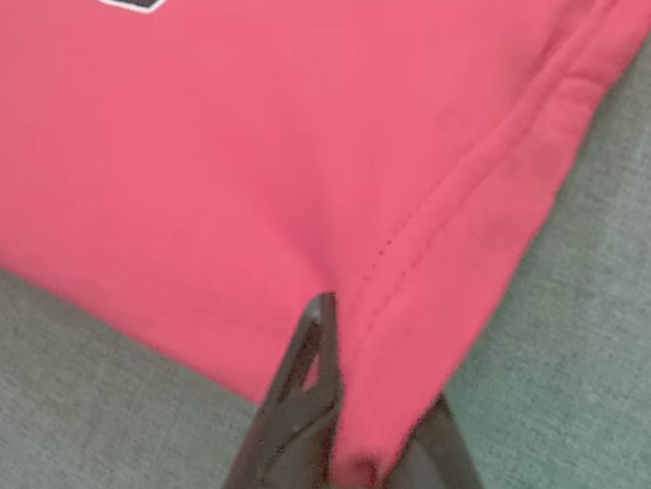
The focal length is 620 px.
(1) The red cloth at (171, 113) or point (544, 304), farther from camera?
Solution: Between point (544, 304) and the red cloth at (171, 113), the one that lies farther from the camera is the red cloth at (171, 113).
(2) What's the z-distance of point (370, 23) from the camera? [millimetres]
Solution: The z-distance from the camera to point (370, 23) is 186 millimetres.
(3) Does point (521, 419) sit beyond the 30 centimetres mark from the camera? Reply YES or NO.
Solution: NO
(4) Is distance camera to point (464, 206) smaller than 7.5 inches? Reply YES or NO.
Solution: YES
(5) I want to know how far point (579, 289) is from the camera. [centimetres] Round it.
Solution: Point (579, 289) appears at a camera distance of 16 centimetres.
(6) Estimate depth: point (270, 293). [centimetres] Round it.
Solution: Seen from the camera, point (270, 293) lies at a depth of 15 centimetres.
